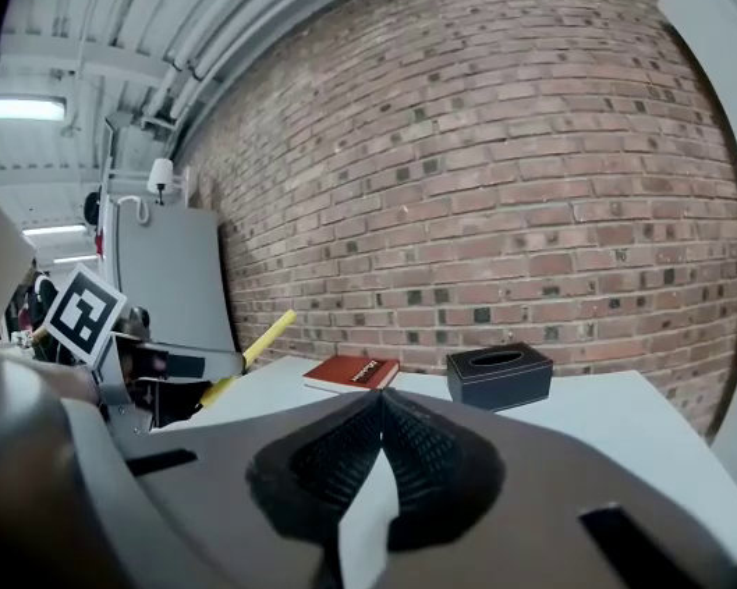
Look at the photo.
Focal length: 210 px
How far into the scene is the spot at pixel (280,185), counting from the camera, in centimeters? 74.9 cm.
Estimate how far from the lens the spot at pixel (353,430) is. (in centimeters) 8.5 cm.
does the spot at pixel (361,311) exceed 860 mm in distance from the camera No.
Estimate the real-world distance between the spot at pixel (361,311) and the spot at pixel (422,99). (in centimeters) 66.0 cm.
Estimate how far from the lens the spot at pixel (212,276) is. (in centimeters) 91.9 cm.
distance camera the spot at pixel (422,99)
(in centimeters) 44.6 cm.
